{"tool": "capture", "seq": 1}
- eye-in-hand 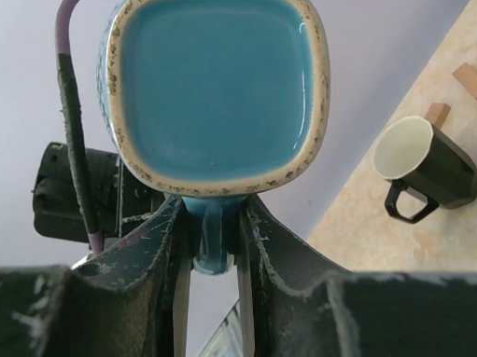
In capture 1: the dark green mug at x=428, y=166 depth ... 44 centimetres
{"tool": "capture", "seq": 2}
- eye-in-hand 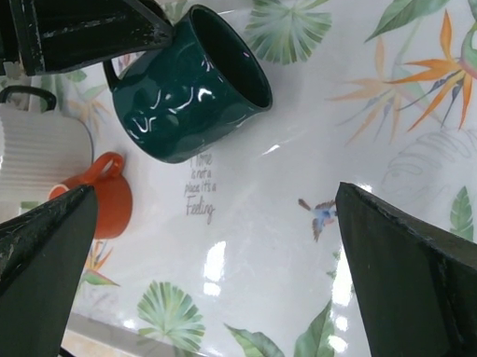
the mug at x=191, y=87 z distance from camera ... 25 centimetres
